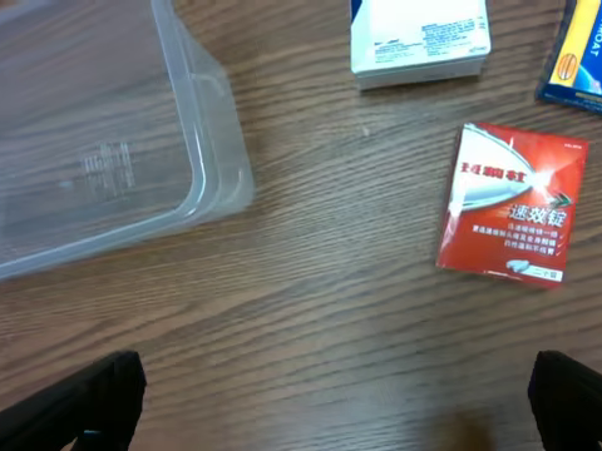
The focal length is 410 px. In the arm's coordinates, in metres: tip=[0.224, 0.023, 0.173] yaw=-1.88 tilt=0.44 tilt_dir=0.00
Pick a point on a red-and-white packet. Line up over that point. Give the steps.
Red-and-white packet: at (517, 177)
Going straight down, the gripper lands at: (371, 271)
Gap right in the image ≈ 0.086 m
Gap up in the image ≈ 0.061 m
Image right, in the arm's axes = (cos(yaw), sin(yaw)) = (cos(-1.88), sin(-1.88)) = (-0.304, -0.953)
Image up, in the arm's axes = (-sin(yaw), cos(yaw)) = (0.953, -0.304)
Move = gap right × image right + gap up × image up = 0.086 × (-0.304, -0.953) + 0.061 × (0.953, -0.304) = (0.032, -0.101) m
Goal = tip + move = (0.224, 0.023) + (0.032, -0.101) = (0.256, -0.078) m
Distance to move = √(0.032² + (-0.101)²) = 0.106 m
Lined up to begin with (within 0.02 m)? 0.106 ≥ 0.02, so no
